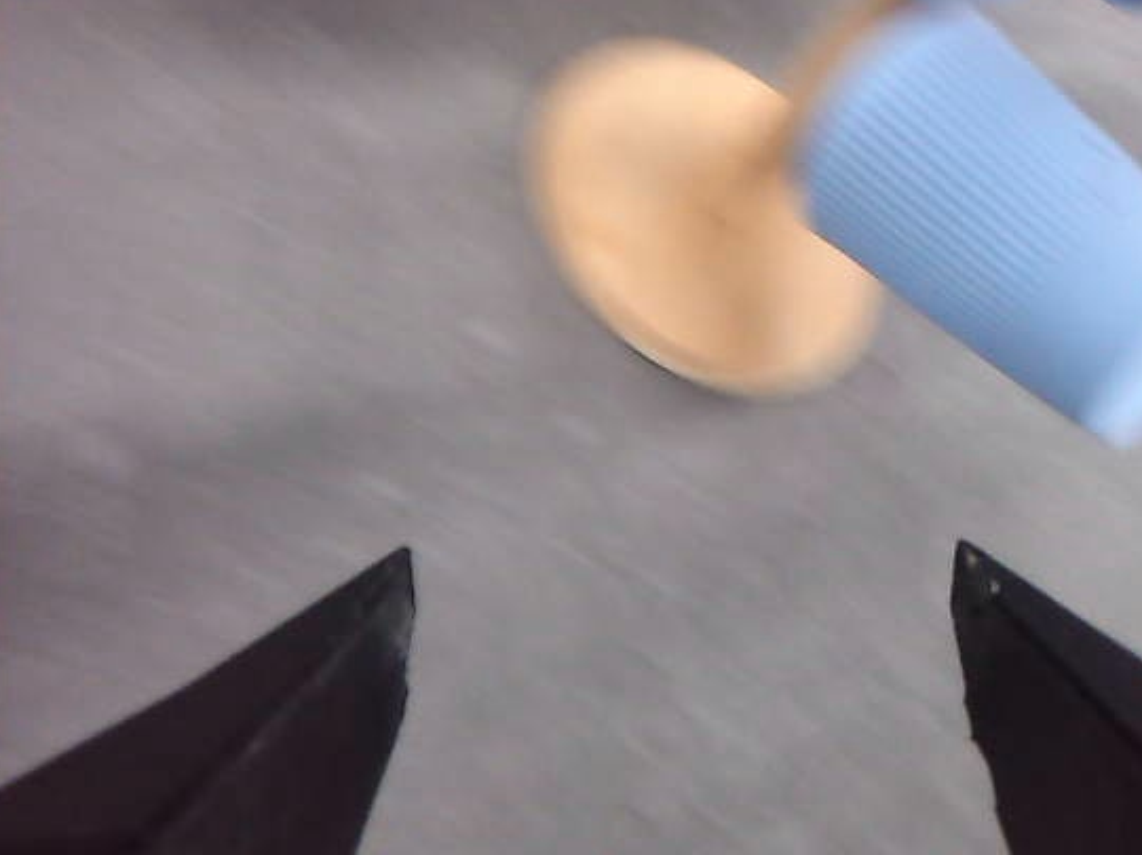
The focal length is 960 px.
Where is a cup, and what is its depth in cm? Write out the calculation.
Position in the image: (957, 174)
Edge pixels: (947, 328), (1100, 131)
Span in the image = sqrt((1100 - 947)^2 + (328 - 131)^2) = 249 px
Physical span: about 6.6 cm
Distance = focal length * physical span / span in the image = 960 * 6.6 / 249 = 25.4 cm
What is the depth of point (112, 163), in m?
0.313
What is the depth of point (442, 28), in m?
0.391
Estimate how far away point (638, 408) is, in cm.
36.3
